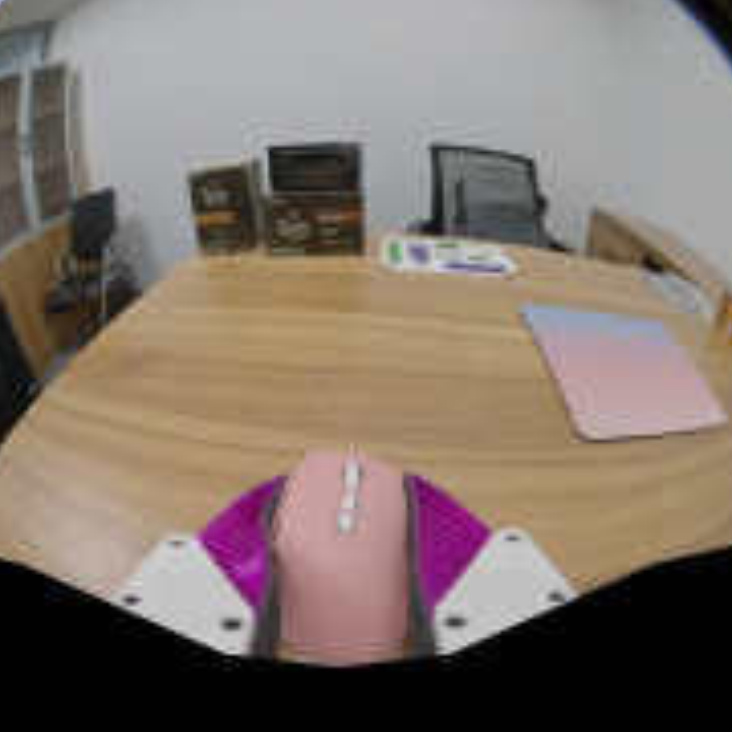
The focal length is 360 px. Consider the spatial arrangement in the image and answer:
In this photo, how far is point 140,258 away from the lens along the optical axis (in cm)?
183.6

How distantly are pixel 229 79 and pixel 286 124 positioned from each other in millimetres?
417

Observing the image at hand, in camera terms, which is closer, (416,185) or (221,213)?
(221,213)

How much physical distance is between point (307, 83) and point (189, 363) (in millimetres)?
1616

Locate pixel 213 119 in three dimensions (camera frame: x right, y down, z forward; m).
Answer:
(-0.751, -1.240, 1.354)

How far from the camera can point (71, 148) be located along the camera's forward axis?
1.246 metres

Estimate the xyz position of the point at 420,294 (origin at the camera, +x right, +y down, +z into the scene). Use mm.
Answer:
(66, -84, 415)

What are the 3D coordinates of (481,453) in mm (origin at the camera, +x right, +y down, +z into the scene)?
(80, 61, 232)

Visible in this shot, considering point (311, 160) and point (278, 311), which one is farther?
point (311, 160)

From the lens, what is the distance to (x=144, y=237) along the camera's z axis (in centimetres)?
175.6

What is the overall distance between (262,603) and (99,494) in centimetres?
20.1

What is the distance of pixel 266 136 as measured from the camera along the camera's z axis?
55.74 inches

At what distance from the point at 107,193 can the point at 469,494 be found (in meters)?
2.070

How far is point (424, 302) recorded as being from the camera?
0.400 m

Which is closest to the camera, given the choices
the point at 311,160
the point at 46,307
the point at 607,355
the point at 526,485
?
the point at 526,485

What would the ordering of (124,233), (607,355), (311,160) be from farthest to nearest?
(124,233)
(311,160)
(607,355)

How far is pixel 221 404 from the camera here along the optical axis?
26.4cm

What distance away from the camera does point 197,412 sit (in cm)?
25.5

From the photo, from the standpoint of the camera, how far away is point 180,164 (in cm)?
149.8

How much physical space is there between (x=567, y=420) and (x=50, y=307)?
2.074m

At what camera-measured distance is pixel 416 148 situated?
4.661ft

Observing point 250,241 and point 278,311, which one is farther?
point 250,241

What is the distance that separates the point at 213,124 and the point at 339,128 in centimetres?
66.2
